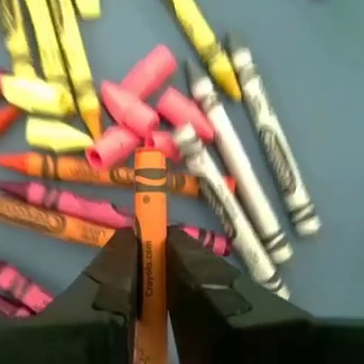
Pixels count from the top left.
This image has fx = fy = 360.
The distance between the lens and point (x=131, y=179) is 13.9 cm.
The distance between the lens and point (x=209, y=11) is 16.3 cm.
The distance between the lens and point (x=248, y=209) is 15.2 cm.
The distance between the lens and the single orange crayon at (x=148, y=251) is 9.3 cm.
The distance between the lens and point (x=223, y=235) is 15.0 cm.
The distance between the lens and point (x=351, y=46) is 17.8 cm.
